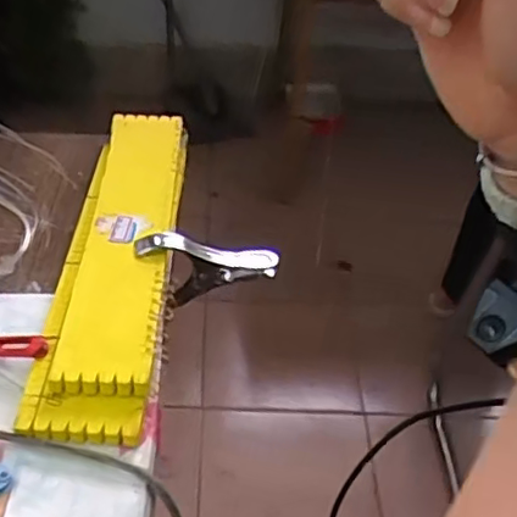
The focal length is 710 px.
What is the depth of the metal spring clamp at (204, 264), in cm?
57.8
